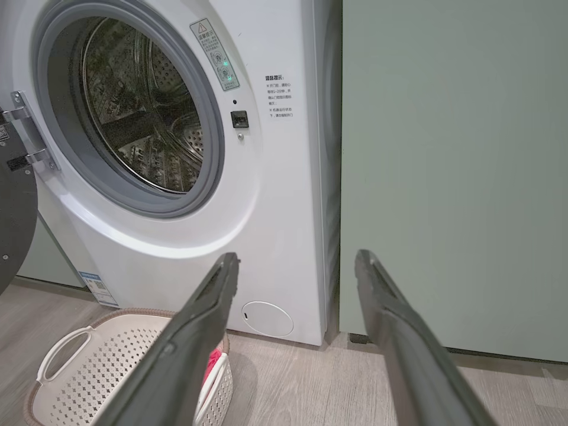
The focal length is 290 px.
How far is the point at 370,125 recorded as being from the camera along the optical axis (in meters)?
0.342

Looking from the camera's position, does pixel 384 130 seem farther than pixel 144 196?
No

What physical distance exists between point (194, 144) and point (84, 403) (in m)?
0.634

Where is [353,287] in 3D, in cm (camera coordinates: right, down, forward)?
(11.9, 13.0, 49.5)

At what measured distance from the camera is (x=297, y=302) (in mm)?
543

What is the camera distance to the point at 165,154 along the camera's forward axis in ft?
2.628

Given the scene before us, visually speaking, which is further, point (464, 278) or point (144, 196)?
point (144, 196)

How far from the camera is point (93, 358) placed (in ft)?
1.815

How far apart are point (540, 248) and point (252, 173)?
41.0 centimetres

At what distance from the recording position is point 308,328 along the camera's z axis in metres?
0.581

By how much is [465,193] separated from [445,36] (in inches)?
7.22

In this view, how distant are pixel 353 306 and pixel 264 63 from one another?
0.416m

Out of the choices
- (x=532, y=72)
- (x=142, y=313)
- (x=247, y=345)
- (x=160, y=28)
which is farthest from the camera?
(x=247, y=345)

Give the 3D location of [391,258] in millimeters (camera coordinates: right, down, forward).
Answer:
(164, 70, 438)

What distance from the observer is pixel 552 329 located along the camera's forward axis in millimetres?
432

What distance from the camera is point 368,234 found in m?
0.426

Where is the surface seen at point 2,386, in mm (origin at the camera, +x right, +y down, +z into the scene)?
(-644, 396, 641)

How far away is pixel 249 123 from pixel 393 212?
9.12 inches

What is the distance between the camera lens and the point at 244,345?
0.656m

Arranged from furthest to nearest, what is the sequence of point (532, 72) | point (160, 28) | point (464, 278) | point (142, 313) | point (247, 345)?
point (247, 345) > point (142, 313) > point (464, 278) > point (160, 28) > point (532, 72)

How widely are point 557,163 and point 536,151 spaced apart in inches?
1.10

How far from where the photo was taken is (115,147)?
24.16 inches

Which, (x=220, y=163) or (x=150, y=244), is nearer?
(x=220, y=163)
